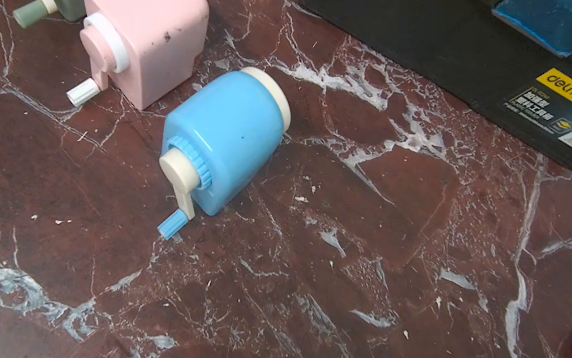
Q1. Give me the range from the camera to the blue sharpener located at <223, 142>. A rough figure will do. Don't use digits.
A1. twenty centimetres

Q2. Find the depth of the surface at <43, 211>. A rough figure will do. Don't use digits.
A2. twenty-four centimetres

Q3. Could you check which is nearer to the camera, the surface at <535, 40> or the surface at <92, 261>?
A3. the surface at <92, 261>

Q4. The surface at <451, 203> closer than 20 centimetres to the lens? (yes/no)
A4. no

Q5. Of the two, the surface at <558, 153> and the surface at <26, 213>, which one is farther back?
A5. the surface at <558, 153>

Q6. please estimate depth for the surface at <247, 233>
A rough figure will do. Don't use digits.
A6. twenty-eight centimetres

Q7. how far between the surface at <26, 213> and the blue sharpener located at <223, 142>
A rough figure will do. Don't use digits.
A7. fourteen centimetres

